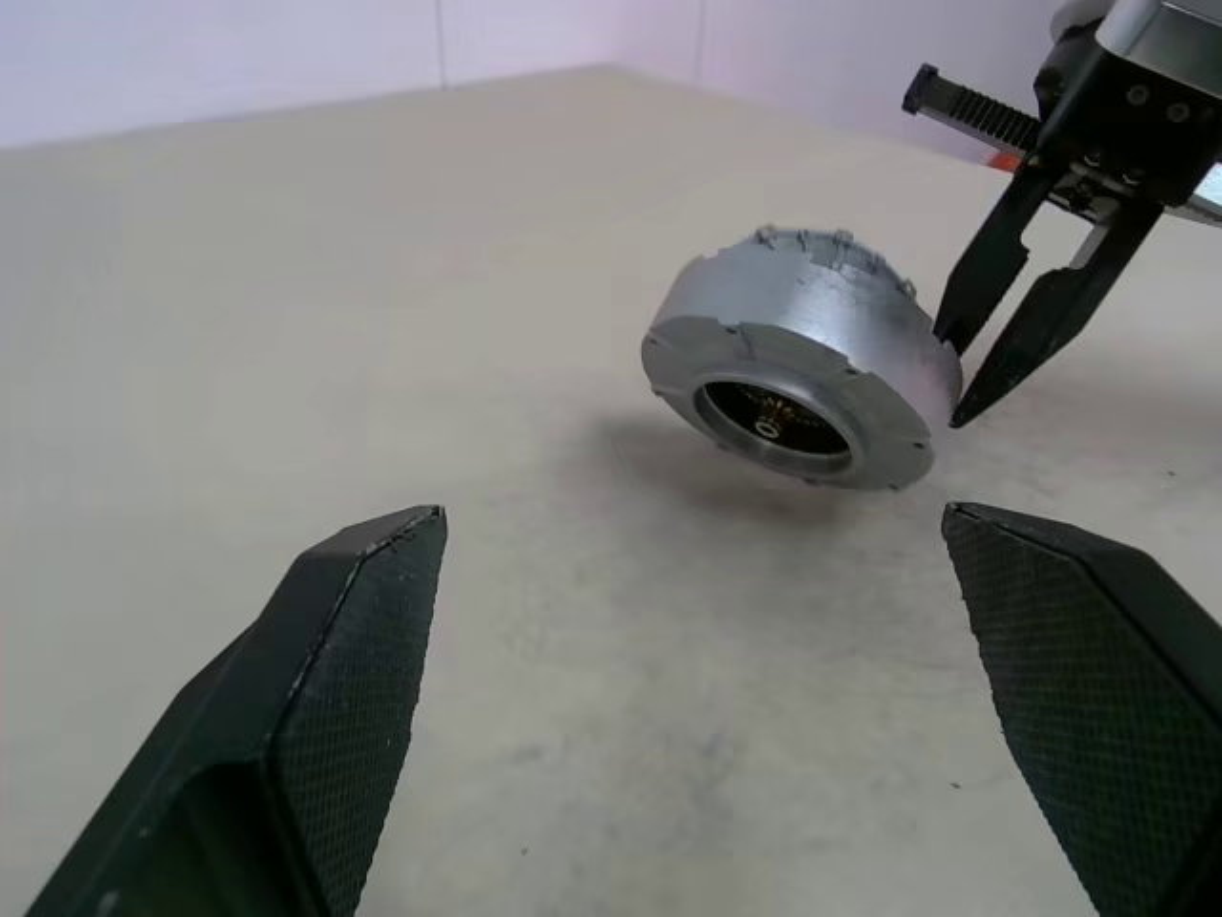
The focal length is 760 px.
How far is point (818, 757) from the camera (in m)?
0.171
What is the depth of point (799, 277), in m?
0.192
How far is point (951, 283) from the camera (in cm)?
20.3
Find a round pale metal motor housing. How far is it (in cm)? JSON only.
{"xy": [787, 344], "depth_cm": 18.9}
